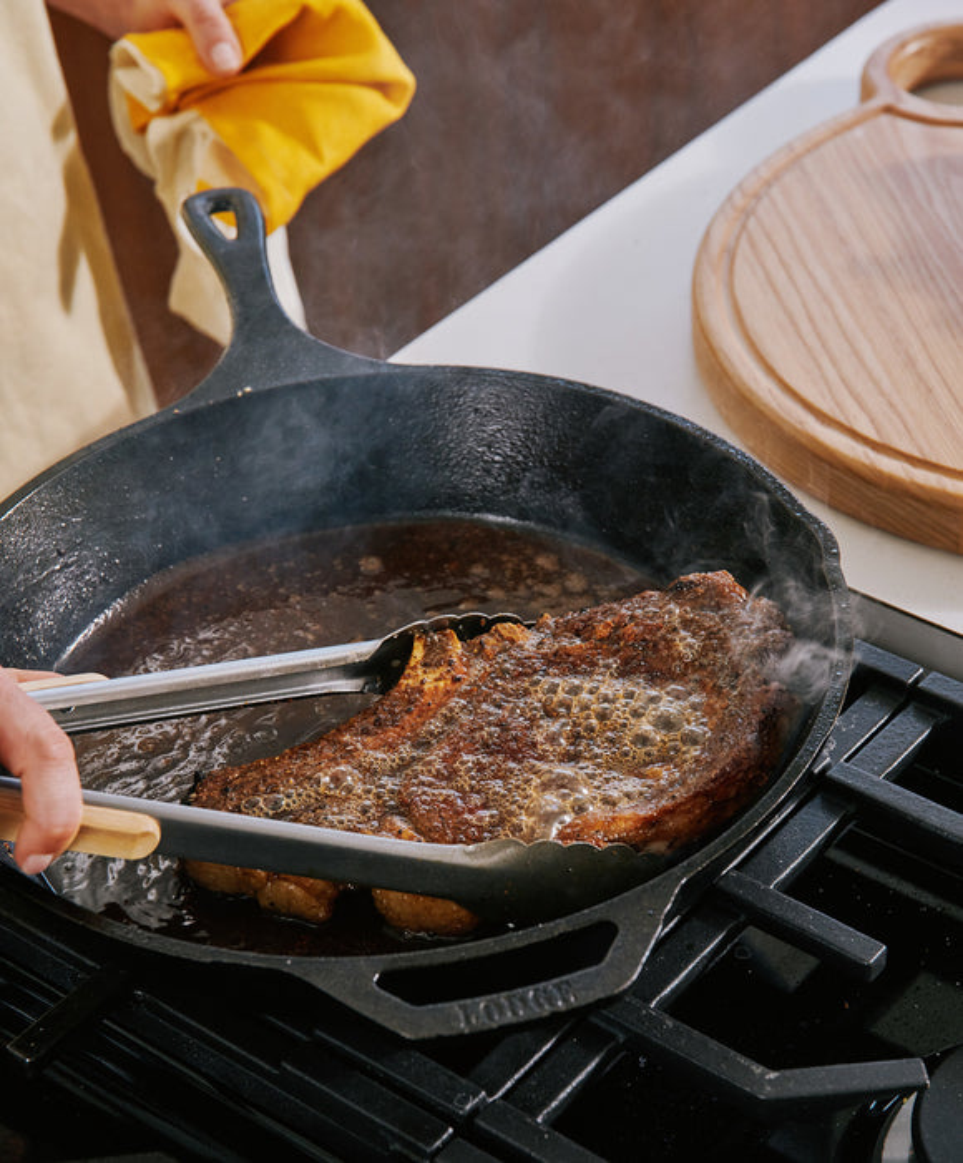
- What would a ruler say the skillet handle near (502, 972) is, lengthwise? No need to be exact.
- 12 cm
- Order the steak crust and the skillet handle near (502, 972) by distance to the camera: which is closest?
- the skillet handle
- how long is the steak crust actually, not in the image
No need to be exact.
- 26 cm
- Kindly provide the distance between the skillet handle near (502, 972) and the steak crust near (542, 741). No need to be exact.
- 13 cm
